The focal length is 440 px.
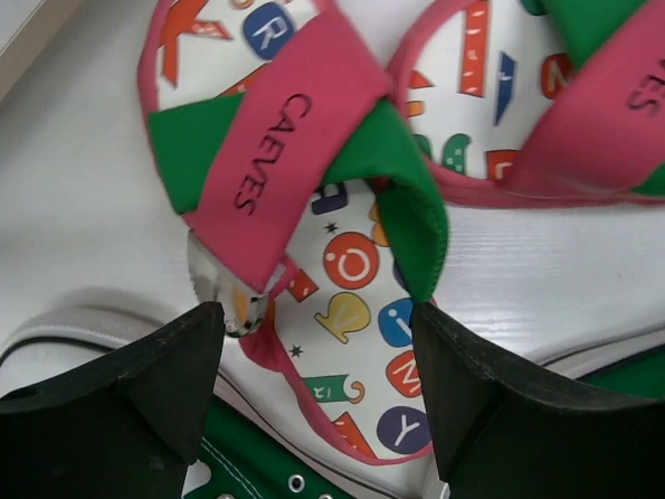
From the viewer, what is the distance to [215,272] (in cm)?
16.8

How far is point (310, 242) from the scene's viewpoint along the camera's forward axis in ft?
0.667

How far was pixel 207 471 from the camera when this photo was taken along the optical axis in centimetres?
19.8

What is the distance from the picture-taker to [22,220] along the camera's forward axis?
228 mm

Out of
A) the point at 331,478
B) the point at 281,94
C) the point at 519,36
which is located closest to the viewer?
the point at 281,94

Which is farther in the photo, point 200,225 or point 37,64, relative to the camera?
point 37,64

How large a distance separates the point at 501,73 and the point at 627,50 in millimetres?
54

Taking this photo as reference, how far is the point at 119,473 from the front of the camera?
7.5 cm

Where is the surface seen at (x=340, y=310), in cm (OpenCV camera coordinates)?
(0.4, 2.8, 20.2)

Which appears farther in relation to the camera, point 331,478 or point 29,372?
point 331,478

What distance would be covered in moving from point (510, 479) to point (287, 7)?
7.66 inches

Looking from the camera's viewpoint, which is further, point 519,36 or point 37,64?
point 37,64

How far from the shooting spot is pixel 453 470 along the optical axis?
0.097m

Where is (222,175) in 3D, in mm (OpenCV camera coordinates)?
(-41, -28, 164)

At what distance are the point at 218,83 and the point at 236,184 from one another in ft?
0.200

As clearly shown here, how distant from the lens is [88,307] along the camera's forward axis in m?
0.232

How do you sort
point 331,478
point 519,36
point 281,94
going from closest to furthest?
1. point 281,94
2. point 519,36
3. point 331,478

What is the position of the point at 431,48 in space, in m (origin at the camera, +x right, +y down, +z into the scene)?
(0.043, -0.087, 0.192)

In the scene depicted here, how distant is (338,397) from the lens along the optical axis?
0.666ft

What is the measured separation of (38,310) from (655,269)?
33.4 centimetres

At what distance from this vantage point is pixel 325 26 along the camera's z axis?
6.49 inches

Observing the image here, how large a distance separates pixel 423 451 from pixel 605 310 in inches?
5.02

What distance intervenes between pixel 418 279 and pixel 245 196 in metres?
0.083
